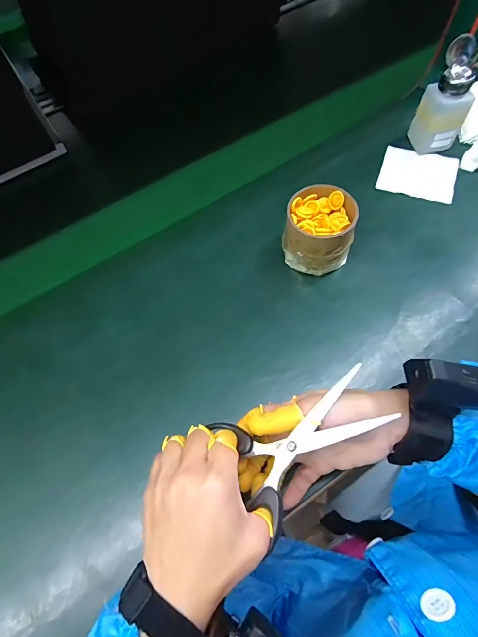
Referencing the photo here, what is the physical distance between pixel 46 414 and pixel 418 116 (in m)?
0.622

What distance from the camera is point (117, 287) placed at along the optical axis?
446 millimetres

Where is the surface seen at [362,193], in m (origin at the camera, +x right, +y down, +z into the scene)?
(0.172, -0.174, 0.473)

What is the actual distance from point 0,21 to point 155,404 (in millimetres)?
804

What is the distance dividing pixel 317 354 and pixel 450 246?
238mm

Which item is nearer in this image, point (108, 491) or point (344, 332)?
point (108, 491)

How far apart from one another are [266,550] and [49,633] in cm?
22.8

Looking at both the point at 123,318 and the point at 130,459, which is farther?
the point at 123,318

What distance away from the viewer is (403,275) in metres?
0.431

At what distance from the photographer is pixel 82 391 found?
1.280 ft

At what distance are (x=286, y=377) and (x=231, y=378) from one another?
0.063 metres

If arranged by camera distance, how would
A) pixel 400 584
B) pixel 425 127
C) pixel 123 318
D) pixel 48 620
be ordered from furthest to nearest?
pixel 425 127
pixel 123 318
pixel 48 620
pixel 400 584

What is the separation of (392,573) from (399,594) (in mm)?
21

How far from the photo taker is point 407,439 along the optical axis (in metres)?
0.266

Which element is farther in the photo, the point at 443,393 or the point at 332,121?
the point at 332,121

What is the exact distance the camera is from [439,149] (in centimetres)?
50.1

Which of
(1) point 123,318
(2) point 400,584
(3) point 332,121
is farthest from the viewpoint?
(3) point 332,121

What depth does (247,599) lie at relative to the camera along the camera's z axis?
403 millimetres

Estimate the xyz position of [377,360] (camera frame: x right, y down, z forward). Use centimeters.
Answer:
(15.5, 4.7, 38.0)

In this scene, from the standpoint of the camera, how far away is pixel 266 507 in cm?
25.4

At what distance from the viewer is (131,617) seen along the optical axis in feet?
0.702

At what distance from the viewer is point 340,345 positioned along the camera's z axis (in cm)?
39.0

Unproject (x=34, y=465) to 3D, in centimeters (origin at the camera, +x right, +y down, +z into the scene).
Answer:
(-21.8, 15.8, 36.2)
